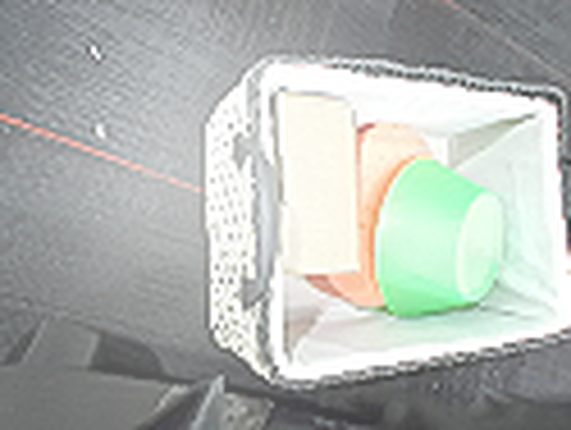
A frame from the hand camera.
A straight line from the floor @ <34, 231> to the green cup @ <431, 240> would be 428 mm long.
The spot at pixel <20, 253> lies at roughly 415 mm from the camera.
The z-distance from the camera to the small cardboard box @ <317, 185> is 388 mm.
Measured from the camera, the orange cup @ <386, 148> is 511 mm away.
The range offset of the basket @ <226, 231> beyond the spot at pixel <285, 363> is 88 mm.
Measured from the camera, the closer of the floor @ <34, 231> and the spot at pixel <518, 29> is the floor @ <34, 231>.
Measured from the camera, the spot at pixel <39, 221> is 425 mm away.
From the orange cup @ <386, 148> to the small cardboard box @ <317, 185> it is 164 mm.
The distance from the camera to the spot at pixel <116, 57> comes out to 474 mm.
